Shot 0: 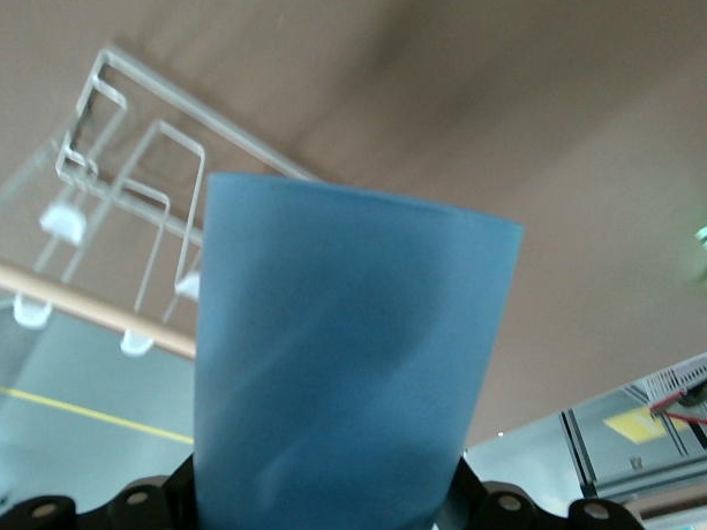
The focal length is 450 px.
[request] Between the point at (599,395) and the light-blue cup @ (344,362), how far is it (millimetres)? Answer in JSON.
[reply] {"value_mm": 727}
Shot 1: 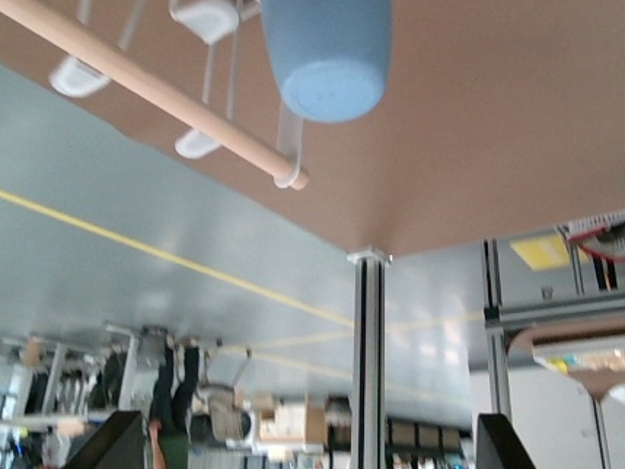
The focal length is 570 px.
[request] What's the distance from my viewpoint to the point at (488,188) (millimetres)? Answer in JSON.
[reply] {"value_mm": 705}
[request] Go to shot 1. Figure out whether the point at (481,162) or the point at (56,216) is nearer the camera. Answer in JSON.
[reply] {"value": "point at (481,162)"}
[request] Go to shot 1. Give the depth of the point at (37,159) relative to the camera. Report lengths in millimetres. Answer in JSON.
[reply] {"value_mm": 2174}
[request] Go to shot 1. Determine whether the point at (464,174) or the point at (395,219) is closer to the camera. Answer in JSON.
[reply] {"value": "point at (464,174)"}
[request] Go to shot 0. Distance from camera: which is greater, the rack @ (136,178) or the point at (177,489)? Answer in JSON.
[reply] {"value": "rack @ (136,178)"}
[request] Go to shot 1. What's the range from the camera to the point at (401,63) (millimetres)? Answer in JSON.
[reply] {"value_mm": 488}
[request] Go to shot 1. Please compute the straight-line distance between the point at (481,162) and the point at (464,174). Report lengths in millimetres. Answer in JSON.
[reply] {"value_mm": 33}
